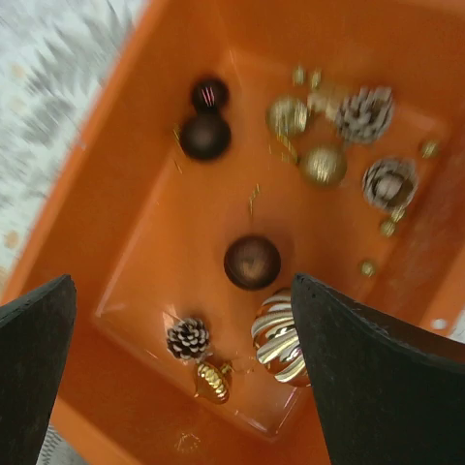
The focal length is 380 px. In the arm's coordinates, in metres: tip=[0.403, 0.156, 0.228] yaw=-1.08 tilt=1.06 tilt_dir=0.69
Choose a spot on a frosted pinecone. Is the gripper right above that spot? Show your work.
Frosted pinecone: pixel (389, 183)
Where the gripper would land: (255, 290)
Offset right in the picture: about 0.106 m
Offset up in the picture: about 0.080 m
Picture right, in the arm's axes = (cos(yaw), sin(yaw)) = (cos(-1.08), sin(-1.08)) = (0.471, -0.882)
Picture up, in the arm's axes = (-sin(yaw), cos(yaw)) = (0.882, 0.471)
Move = offset right * picture right + offset up * picture up = 0.106 * (0.471, -0.882) + 0.080 * (0.882, 0.471) = (0.120, -0.056) m
Goal = tip + move = (0.403, 0.156) + (0.120, -0.056) = (0.523, 0.100) m
Distance to move = sqrt(0.120^2 + (-0.056)^2) = 0.132 m
Lined up (within 0.02 m)? 0.132 >= 0.02, so no
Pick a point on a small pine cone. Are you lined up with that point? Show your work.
Small pine cone: pixel (189, 336)
Where the gripper would land: (255, 290)
Offset right in the picture: about -0.056 m
Offset up in the picture: about -0.038 m
Picture right, in the arm's axes = (cos(yaw), sin(yaw)) = (cos(-1.08), sin(-1.08)) = (0.471, -0.882)
Picture up, in the arm's axes = (-sin(yaw), cos(yaw)) = (0.882, 0.471)
Move = offset right * picture right + offset up * picture up = -0.056 * (0.471, -0.882) + (-0.038) * (0.882, 0.471) = (-0.060, 0.031) m
Goal = tip + move = (0.403, 0.156) + (-0.060, 0.031) = (0.343, 0.187) m
Distance to move = sqrt((-0.060)^2 + 0.031^2) = 0.068 m
Lined up (within 0.02 m)? 0.068 >= 0.02, so no
